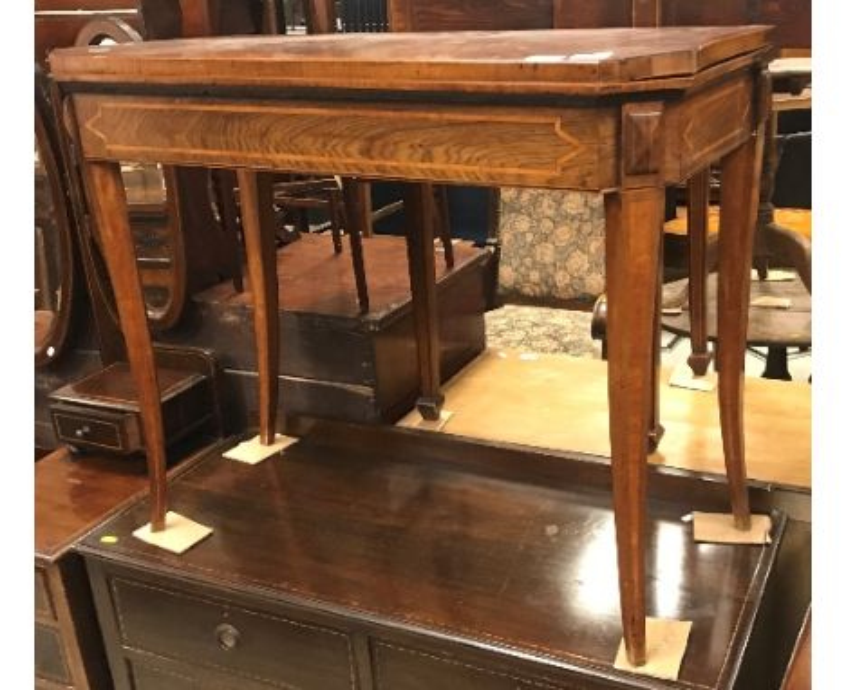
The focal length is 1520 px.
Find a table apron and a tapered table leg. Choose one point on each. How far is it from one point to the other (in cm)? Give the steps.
Table apron: pixel (425, 138), depth ≈ 193.2 cm
Tapered table leg: pixel (631, 383), depth ≈ 193.2 cm
Offset across the image ≈ 40.8 cm
Depth offset = 193.2 − 193.2 = 0.0 cm
Total distance = √(offset across the image² + depth offset²) = √(40.8² + 0.0²) = 40.8 cm
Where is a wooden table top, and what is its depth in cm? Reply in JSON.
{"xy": [425, 58], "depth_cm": 190.4}
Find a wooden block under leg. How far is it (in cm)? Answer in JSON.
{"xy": [174, 533], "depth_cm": 247.4}
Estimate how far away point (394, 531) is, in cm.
242.2
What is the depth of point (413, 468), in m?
2.643
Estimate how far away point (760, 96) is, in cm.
212.4
